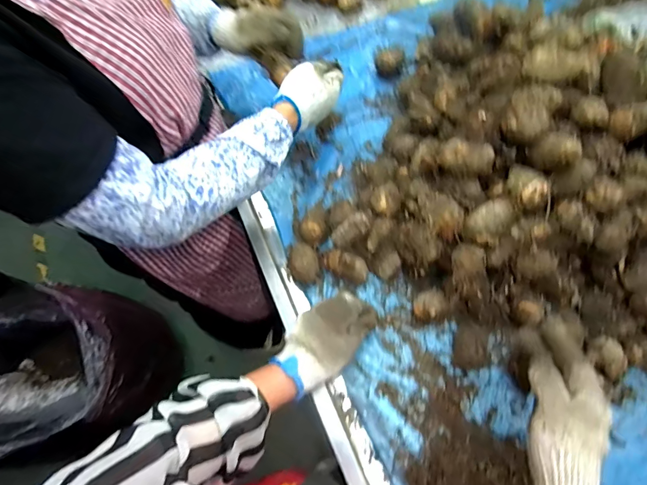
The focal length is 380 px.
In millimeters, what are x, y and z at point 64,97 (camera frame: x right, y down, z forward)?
(-225, -127, 358)

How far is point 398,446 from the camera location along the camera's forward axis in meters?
0.464

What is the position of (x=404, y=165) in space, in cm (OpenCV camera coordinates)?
(12.8, -12.0, 58.6)

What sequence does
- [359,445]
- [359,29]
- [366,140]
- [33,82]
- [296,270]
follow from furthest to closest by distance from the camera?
[359,29] → [366,140] → [296,270] → [359,445] → [33,82]

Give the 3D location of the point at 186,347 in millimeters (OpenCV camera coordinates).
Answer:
(-452, 353, 1324)

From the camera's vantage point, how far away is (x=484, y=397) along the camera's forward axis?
47.7 centimetres

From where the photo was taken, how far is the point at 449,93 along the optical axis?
58.1cm

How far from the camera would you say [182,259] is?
24.07 inches

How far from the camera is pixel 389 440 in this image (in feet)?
1.538

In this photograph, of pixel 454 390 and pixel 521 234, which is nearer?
pixel 521 234

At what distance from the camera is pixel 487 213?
424 millimetres

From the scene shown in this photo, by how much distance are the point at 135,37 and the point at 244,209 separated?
0.263 metres

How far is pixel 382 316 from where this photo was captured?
53.2 centimetres

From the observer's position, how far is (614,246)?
1.363 feet

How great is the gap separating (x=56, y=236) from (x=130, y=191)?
1.464 m

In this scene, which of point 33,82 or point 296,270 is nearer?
point 33,82

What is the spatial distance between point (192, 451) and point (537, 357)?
0.343 meters

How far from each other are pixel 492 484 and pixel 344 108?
0.608 metres

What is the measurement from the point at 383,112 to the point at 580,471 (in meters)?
0.589

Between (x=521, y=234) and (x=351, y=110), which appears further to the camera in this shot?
(x=351, y=110)

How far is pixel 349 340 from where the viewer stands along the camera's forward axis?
0.470m

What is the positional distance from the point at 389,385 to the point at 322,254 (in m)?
0.203

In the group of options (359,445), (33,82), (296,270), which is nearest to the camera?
(33,82)
